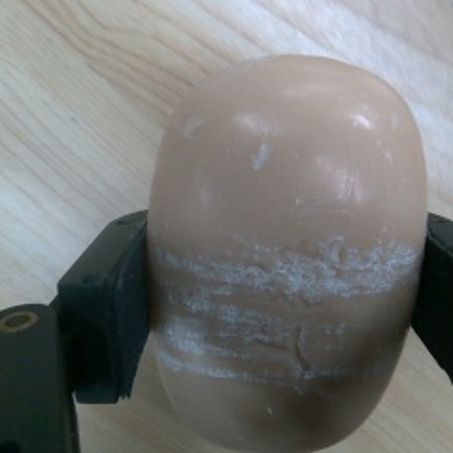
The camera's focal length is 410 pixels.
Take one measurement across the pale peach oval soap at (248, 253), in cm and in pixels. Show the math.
Actual size: about 5.3 cm
Opposite edges: (148, 253), (421, 253)
Size in the image = 421 - 148 = 273 px
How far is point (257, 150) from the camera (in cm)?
6.9
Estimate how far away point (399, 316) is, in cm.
8.1
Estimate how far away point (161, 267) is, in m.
0.08
